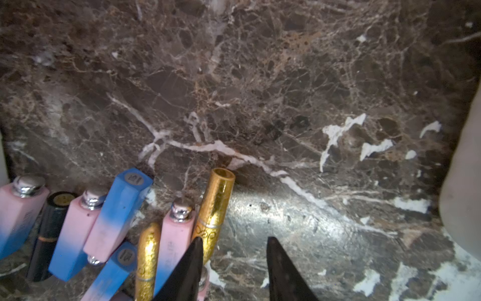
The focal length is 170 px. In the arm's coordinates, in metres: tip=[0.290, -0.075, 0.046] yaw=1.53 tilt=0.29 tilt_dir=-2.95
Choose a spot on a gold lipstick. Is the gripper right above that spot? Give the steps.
Gold lipstick: at (213, 210)
Spot straight below the gripper: (238, 209)
Offset right in the image ≈ -0.016 m
Offset up in the image ≈ 0.008 m
Image right, in the arm's axes = (cos(yaw), sin(yaw)) = (cos(1.53), sin(1.53)) = (0.041, 0.999)
Image up, in the arm's axes = (-sin(yaw), cos(yaw)) = (-0.999, 0.041)
Move = offset right * image right + offset up * image up = -0.016 * (0.041, 0.999) + 0.008 * (-0.999, 0.041) = (-0.009, -0.016) m
Target = tip + move = (0.290, -0.075) + (-0.009, -0.016) = (0.281, -0.091) m
Distance to move = sqrt((-0.009)^2 + (-0.016)^2) = 0.018 m
Lined up (within 0.02 m)? 0.018 < 0.02, so yes
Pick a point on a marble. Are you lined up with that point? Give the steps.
Marble: at (174, 88)
Spot straight below the gripper: (238, 209)
Offset right in the image ≈ -0.045 m
Offset up in the image ≈ 0.085 m
Image right, in the arm's axes = (cos(yaw), sin(yaw)) = (cos(1.53), sin(1.53)) = (0.041, 0.999)
Image up, in the arm's axes = (-sin(yaw), cos(yaw)) = (-0.999, 0.041)
Move = offset right * image right + offset up * image up = -0.045 * (0.041, 0.999) + 0.085 * (-0.999, 0.041) = (-0.087, -0.041) m
Target = tip + move = (0.290, -0.075) + (-0.087, -0.041) = (0.203, -0.116) m
Distance to move = sqrt((-0.087)^2 + (-0.041)^2) = 0.096 m
Lined up (within 0.02 m)? 0.096 >= 0.02, so no
